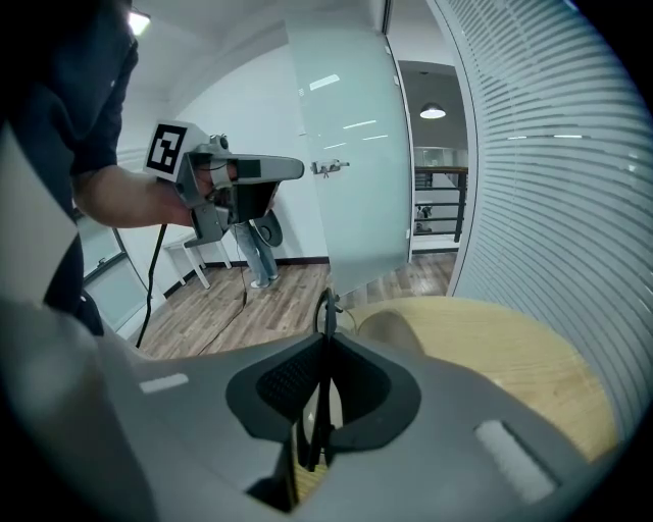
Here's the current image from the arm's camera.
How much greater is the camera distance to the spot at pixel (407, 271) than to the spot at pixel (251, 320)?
0.25 m.
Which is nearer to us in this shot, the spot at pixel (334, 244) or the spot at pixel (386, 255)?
The spot at pixel (334, 244).
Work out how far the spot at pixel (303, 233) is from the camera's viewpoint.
1.77 m.
